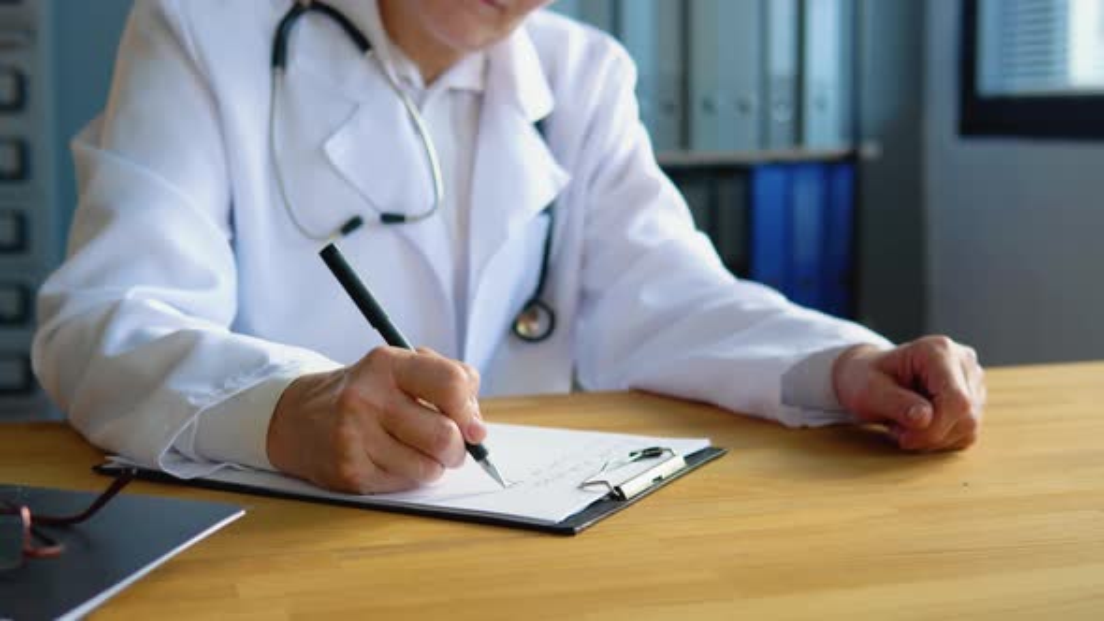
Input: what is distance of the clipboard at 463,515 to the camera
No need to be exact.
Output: 95 cm
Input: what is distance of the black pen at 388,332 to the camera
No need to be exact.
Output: 103 cm
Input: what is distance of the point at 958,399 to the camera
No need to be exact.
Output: 108 cm
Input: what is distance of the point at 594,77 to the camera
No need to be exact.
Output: 144 cm
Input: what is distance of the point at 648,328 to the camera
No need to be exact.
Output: 134 cm
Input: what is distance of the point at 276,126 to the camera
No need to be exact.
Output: 131 cm
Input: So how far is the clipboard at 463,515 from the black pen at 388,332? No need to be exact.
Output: 12 cm
